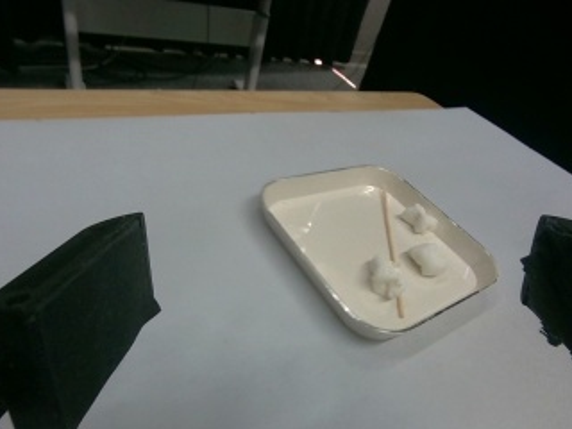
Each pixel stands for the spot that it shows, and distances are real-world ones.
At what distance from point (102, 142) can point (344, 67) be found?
2.58 meters

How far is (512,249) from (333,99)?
1.079 ft

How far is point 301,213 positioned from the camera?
0.31 m

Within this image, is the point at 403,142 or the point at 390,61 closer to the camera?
the point at 403,142

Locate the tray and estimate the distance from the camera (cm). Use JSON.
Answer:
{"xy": [315, 183], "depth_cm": 33.0}

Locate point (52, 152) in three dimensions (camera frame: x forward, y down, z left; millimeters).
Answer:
(301, -47, 177)

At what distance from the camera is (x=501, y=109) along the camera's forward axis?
0.98 metres

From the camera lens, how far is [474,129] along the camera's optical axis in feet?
1.84

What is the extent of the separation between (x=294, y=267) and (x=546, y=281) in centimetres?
19.6

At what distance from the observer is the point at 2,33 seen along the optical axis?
1.35m

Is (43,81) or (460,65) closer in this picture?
(460,65)

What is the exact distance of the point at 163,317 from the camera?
21.5cm

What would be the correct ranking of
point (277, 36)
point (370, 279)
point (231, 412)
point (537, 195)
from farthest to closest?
point (277, 36)
point (537, 195)
point (370, 279)
point (231, 412)

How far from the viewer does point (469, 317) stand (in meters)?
0.27

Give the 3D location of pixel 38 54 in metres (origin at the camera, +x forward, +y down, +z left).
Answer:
(1.705, -0.691, 1.068)

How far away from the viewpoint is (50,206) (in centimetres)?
25.8

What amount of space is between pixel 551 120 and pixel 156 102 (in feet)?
2.88

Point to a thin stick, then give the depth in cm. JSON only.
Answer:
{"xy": [390, 242], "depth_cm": 31.1}

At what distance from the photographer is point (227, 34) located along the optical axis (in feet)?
5.79
